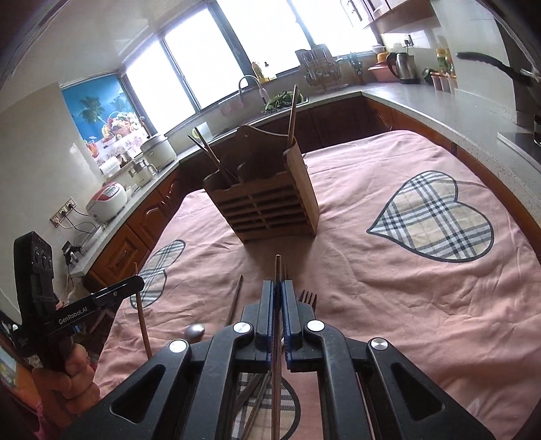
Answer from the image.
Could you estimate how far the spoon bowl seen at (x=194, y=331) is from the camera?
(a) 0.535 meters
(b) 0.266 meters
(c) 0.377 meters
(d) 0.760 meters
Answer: (b)
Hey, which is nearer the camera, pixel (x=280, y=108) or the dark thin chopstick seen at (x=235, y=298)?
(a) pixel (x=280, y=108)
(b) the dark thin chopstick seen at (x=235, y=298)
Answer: (b)
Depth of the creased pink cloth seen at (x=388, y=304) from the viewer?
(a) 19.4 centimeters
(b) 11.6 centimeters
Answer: (a)
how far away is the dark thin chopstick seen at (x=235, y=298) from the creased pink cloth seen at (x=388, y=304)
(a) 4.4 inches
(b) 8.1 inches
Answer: (b)
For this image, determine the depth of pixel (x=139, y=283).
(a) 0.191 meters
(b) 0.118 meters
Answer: (a)
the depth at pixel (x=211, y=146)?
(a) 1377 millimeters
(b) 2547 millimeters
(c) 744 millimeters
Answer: (a)
